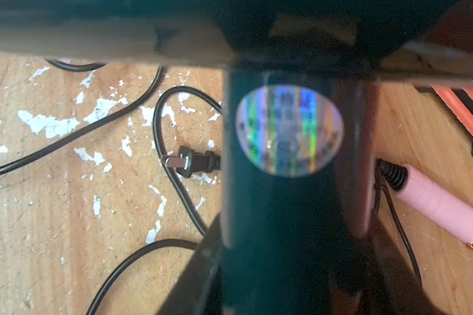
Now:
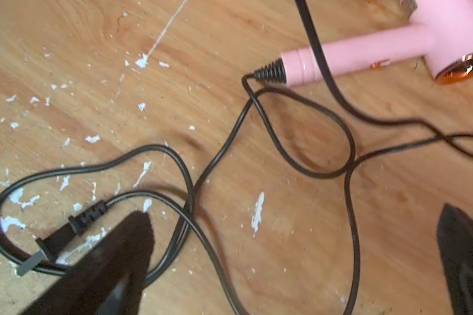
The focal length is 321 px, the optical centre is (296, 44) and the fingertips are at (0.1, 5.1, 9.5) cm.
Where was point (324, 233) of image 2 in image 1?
out of view
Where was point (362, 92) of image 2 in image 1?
[440, 253]
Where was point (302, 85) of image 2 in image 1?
[406, 205]
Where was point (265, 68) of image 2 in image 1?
[392, 166]
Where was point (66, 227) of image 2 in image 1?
[204, 157]
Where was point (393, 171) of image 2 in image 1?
out of view
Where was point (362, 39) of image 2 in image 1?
out of view
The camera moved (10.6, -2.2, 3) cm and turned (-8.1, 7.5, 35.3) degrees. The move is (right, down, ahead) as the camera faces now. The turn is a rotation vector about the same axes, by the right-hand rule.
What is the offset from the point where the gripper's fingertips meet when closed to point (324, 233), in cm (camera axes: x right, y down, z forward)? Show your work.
Match in image 1: out of view, so can't triangulate
Depth ≈ 27.7 cm
Right of the camera ≈ 2.4 cm
Down from the camera ≈ 15.3 cm
Offset = (right, down, depth) − fingertips = (2.4, 15.3, 27.7) − (0.1, 5.1, 9.5) = (2.3, 10.2, 18.2) cm
Is that point where the fingertips would close? no
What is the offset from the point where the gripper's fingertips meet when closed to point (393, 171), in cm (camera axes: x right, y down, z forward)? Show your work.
Match in image 1: out of view, so can't triangulate
Depth ≈ 31.4 cm
Right of the camera ≈ 9.5 cm
Down from the camera ≈ 11.6 cm
Offset = (right, down, depth) − fingertips = (9.5, 11.6, 31.4) − (0.1, 5.1, 9.5) = (9.4, 6.5, 21.9) cm
Is that point where the fingertips would close? no
